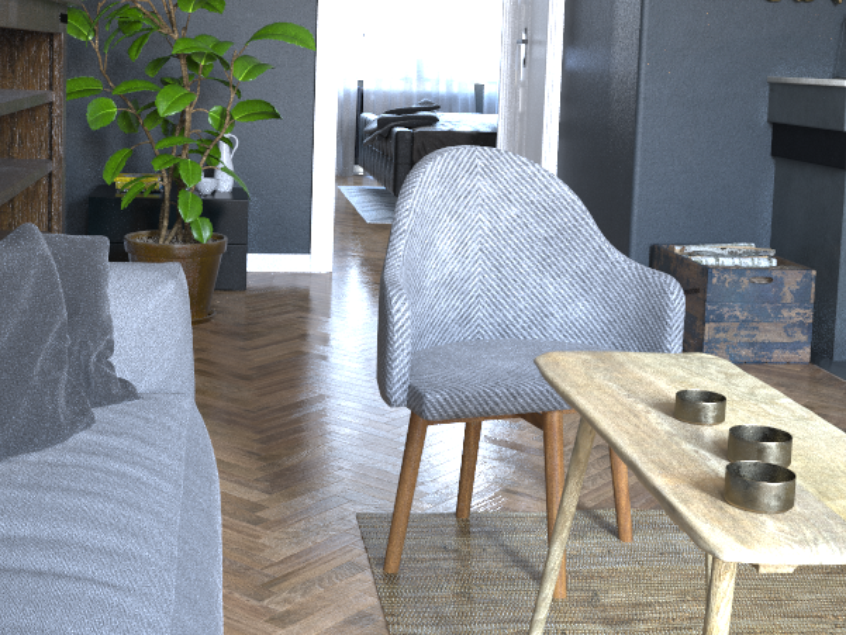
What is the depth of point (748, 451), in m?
1.431
